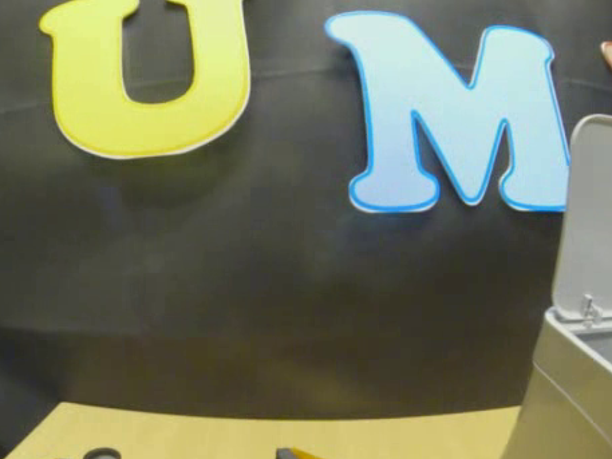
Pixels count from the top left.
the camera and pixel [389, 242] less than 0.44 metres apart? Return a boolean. false
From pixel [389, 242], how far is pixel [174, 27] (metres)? 0.469 metres
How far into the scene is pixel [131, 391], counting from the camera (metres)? 0.602 metres
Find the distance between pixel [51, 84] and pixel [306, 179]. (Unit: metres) 0.419 metres
